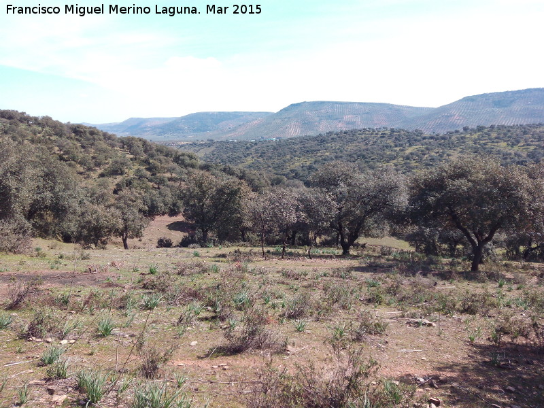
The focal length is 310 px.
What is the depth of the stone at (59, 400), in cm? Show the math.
Edge pixels: (50, 403), (67, 395)
Actual span ≈ 24.6 cm
Span in pixels = sqrt((67 - 50)^2 + (403 - 395)^2) = 19 px
Distance from the camera = focal length * actual span / span in pixels = 310 * 24.6 / 19 = 401.4 cm
